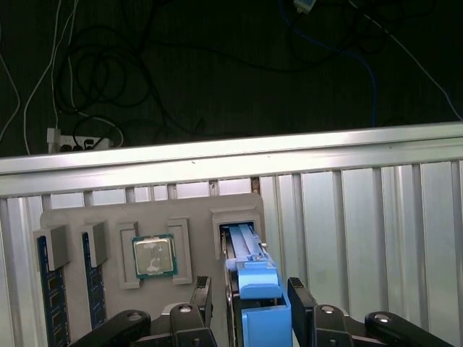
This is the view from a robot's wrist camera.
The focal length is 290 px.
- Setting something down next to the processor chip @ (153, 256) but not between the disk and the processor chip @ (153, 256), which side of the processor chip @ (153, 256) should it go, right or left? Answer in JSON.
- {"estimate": "left"}
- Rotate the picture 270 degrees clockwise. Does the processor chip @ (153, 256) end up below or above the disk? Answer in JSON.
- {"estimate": "below"}
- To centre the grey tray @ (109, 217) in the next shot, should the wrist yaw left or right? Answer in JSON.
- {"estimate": "left"}
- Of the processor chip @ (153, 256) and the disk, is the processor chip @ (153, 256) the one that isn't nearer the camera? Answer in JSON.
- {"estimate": "yes"}
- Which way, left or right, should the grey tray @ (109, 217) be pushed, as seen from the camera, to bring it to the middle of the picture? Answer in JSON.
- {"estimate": "right"}
